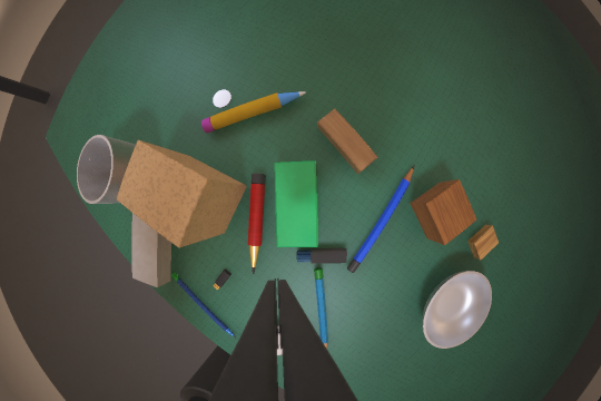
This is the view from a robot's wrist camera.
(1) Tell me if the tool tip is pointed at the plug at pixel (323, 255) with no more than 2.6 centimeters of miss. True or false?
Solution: false
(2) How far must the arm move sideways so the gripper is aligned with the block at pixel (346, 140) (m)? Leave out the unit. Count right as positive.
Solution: +0.073
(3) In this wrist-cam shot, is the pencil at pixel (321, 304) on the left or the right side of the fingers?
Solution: right
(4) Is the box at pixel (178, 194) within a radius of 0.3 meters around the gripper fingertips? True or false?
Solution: true
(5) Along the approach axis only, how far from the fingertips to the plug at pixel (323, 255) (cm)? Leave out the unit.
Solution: 10.4
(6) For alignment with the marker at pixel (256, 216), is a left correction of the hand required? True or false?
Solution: true
